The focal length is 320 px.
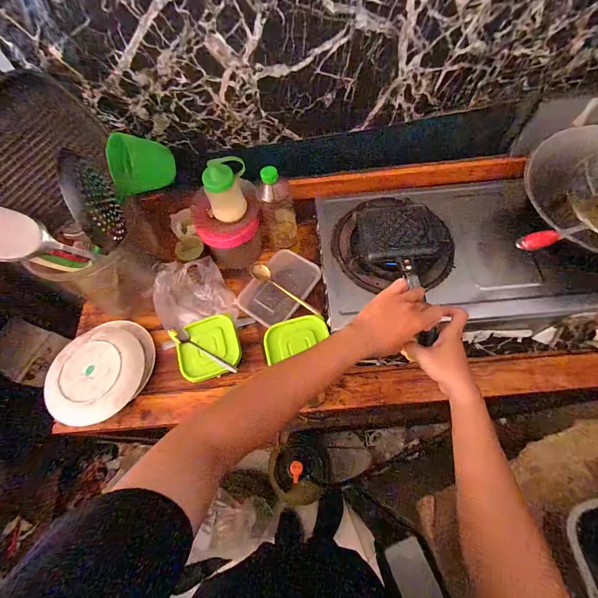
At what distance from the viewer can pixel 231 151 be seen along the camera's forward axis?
28.67 inches

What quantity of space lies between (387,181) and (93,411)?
2.633ft

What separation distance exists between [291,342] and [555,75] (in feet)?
2.707

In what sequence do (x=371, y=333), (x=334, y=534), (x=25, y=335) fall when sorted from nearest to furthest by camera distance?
(x=371, y=333) < (x=25, y=335) < (x=334, y=534)

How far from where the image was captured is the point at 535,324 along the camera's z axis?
597mm

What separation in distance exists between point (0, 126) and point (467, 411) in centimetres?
86.8

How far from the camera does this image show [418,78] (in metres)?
0.651

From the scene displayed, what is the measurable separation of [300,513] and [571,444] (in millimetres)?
1142

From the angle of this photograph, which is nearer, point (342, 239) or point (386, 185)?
point (342, 239)

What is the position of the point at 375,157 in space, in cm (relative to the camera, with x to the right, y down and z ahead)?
(19.2, -35.5, 79.3)

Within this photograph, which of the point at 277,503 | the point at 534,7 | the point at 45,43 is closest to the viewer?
the point at 45,43

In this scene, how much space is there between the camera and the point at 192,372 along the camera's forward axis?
2.026ft

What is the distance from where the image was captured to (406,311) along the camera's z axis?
459 mm

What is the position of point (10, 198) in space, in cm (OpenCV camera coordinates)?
(-52.8, -18.4, 57.7)

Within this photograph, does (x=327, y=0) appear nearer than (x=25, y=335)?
Yes

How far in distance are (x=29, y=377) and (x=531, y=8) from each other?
1.637 meters

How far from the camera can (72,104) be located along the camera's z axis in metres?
0.596

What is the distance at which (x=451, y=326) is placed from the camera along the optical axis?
490 millimetres

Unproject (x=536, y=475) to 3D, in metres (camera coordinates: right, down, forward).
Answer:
(0.335, 0.250, 0.446)

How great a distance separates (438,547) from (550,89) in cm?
95.5

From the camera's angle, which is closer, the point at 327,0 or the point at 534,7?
the point at 327,0

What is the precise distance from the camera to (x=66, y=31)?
19.68 inches

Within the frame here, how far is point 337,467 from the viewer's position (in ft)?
4.599
